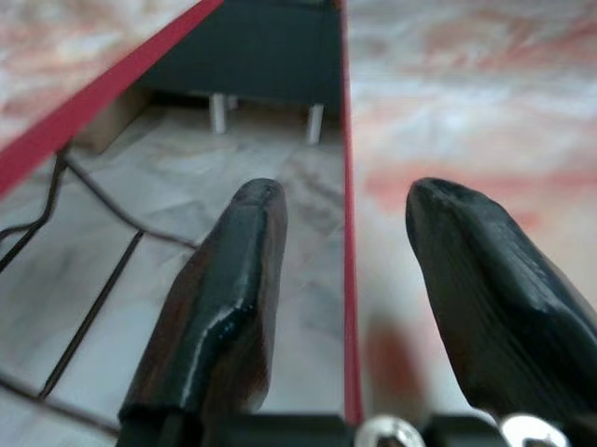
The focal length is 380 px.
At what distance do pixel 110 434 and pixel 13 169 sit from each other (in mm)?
699

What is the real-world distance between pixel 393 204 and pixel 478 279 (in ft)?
0.269

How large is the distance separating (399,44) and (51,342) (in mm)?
900

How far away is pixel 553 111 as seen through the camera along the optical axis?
21.6 cm

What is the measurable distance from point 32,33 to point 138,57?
8.7 centimetres

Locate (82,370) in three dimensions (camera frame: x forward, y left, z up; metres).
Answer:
(0.766, 0.445, -0.314)

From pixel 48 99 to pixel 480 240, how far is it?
8.58 inches

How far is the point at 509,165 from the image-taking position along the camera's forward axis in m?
0.167

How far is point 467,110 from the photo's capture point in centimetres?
21.1

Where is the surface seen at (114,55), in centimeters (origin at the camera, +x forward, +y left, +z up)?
(24.7, 12.2, 10.8)

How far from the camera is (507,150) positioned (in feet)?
0.583

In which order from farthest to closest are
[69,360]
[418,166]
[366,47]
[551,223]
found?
[69,360]
[366,47]
[418,166]
[551,223]

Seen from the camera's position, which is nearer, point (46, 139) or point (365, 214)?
point (365, 214)

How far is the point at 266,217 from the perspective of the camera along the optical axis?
7.2cm

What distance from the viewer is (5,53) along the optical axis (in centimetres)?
23.8

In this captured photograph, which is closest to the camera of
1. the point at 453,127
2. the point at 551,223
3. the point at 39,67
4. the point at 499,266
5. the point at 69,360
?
the point at 499,266

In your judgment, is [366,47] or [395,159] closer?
[395,159]

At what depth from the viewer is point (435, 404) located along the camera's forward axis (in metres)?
0.084

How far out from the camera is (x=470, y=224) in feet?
0.221

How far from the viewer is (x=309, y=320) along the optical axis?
92.1cm

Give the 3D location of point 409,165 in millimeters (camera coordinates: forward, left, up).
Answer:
(165, -49, 23)

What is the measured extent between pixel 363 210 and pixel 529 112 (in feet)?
0.467

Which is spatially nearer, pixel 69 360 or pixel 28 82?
pixel 28 82
